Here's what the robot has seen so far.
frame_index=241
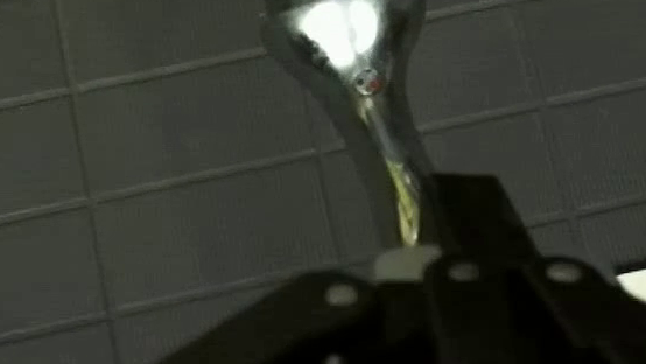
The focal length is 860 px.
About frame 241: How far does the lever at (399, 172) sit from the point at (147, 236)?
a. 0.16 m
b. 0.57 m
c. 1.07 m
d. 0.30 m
a
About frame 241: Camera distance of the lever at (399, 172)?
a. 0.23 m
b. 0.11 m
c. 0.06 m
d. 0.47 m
a
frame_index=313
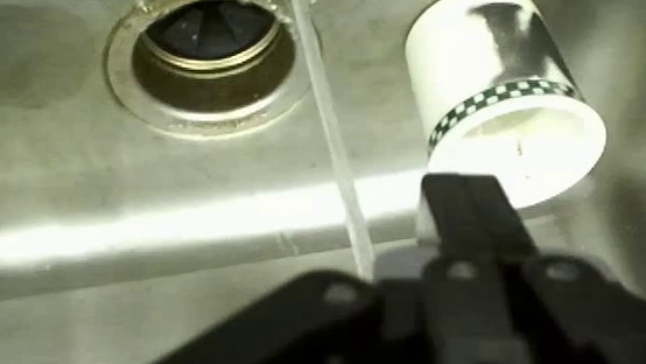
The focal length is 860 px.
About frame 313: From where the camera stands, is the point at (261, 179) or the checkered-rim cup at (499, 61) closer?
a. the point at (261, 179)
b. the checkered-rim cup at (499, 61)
b
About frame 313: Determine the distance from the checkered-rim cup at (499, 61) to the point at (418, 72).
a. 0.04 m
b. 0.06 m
a
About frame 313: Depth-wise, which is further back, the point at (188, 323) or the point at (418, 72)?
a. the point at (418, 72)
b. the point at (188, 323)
b
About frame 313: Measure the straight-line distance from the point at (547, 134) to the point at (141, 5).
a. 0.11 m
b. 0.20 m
b
